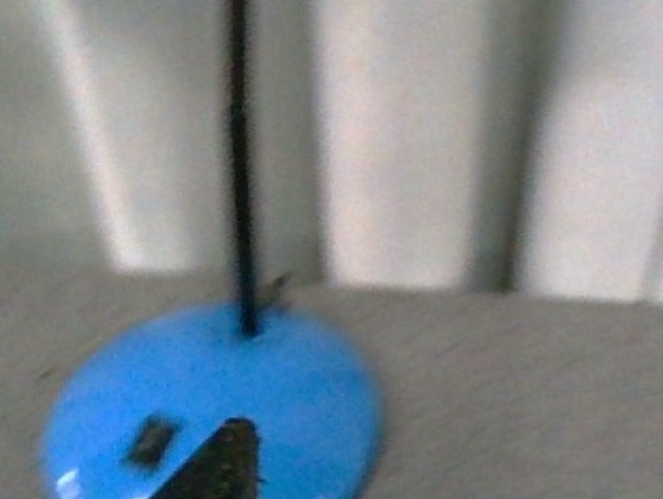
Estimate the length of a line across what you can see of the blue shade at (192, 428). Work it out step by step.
Actual span ≈ 14.0 cm
Edges: (51, 418), (378, 443)
Span in the image = √((378 - 51)² + (443 - 418)²) = 328 px
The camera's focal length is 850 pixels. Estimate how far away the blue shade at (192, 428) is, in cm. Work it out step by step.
Distance from the camera = focal length · actual span / span in the image = 850 · 14.0 / 328 = 36.3 cm
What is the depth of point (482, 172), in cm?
41.6
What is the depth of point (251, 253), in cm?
34.5
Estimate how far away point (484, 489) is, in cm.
34.2
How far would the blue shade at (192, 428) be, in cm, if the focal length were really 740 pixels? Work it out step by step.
Distance from the camera = focal length · actual span / span in the image = 740 · 14.0 / 328 = 31.6 cm
